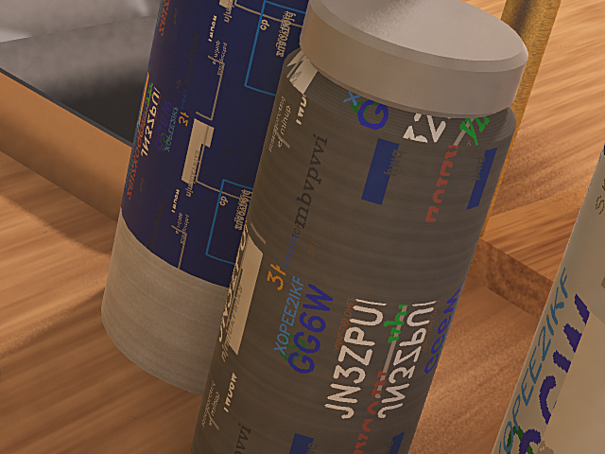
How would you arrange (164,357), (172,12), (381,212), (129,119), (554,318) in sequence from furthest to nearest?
1. (129,119)
2. (164,357)
3. (172,12)
4. (381,212)
5. (554,318)

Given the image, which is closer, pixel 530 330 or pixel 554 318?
pixel 554 318

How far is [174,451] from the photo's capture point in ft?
1.332

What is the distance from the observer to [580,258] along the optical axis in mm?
276

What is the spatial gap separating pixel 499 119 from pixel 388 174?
0.034m

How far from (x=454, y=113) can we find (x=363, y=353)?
67 mm

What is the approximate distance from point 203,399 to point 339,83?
0.360 ft

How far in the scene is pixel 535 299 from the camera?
0.531 m

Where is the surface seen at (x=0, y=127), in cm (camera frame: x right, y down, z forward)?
(-12.0, -4.0, 54.8)

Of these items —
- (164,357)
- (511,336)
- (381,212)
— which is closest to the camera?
(381,212)

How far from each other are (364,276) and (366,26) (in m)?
0.061

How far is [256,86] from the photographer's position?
15.29 inches

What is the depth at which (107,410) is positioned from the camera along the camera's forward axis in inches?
16.40

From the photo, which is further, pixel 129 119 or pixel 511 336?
pixel 129 119

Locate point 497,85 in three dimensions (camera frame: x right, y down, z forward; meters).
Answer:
(0.046, -0.034, 0.328)

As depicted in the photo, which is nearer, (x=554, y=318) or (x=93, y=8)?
(x=554, y=318)

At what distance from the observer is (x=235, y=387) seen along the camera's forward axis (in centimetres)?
36.9

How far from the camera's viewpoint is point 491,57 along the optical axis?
32.7 cm

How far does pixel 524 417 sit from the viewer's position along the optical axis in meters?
0.293

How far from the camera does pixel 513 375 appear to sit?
49.1 centimetres

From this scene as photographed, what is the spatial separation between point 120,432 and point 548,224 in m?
0.233

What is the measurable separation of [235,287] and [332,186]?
5.0cm

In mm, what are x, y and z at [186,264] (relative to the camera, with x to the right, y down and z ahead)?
(-35, 11, 418)
